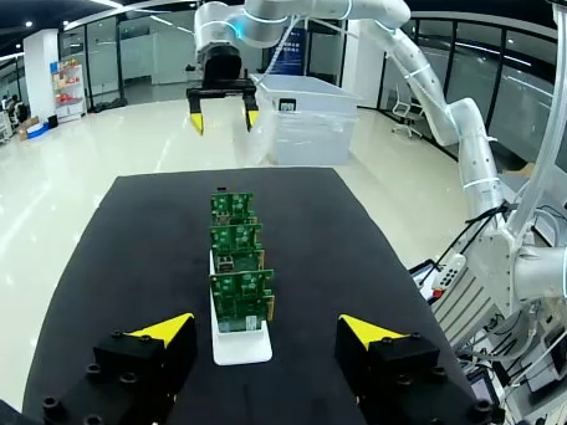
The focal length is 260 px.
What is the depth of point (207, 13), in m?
0.465
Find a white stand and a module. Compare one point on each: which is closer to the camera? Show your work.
White stand: pixel (236, 347), depth ≈ 33.0 cm
Module: pixel (241, 295), depth ≈ 27.6 cm
Depths: 27.6 < 33.0
Answer: module
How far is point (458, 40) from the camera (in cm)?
280.0
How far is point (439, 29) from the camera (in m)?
3.053
